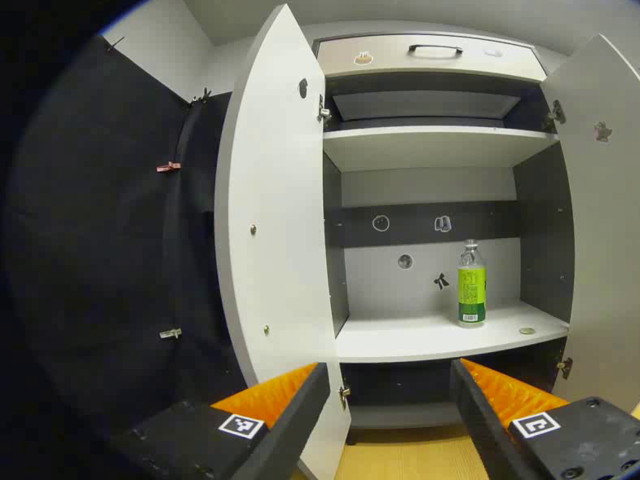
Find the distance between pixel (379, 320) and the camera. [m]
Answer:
The depth is 0.609 meters.
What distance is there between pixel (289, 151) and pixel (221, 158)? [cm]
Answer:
It comes to 12.3 centimeters.
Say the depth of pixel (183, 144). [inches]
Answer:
38.1 inches from the camera.
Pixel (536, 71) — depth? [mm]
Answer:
About 297 millimeters from the camera.
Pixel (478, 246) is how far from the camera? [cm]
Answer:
Close to 60.6 centimeters.
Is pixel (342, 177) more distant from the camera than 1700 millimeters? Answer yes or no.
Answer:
no
